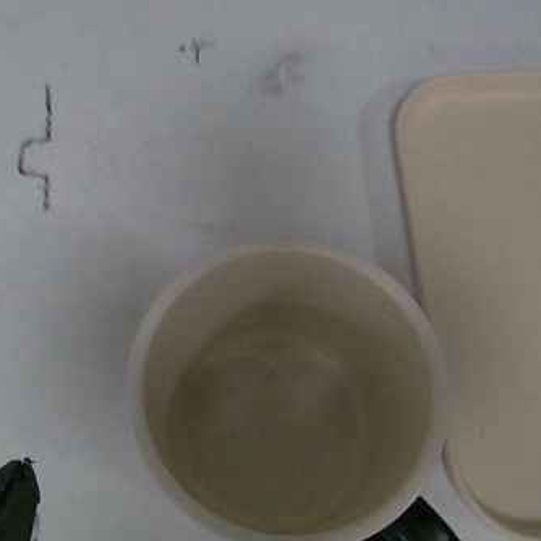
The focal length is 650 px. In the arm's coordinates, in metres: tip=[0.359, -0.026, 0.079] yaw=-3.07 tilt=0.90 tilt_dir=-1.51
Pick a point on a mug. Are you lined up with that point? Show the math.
Mug: at (289, 399)
Where the gripper would land if lowered vertically: (233, 525)
Error right in the picture ≈ 0.023 m
Error up in the picture ≈ 0.052 m
Picture right, in the arm's axes = (cos(yaw), sin(yaw)) = (cos(-3.07), sin(-3.07)) = (-0.997, -0.072)
Picture up, in the arm's axes = (-sin(yaw), cos(yaw)) = (0.072, -0.997)
Move = error right * picture right + error up * picture up = 0.023 * (-0.997, -0.072) + 0.052 * (0.072, -0.997) = (-0.019, -0.053) m
Goal = tip + move = (0.359, -0.026) + (-0.019, -0.053) = (0.340, -0.079) m
Length of the move = sqrt((-0.019)^2 + (-0.053)^2) = 0.056 m
Lined up (within 0.02 m)? 0.056 >= 0.02, so no
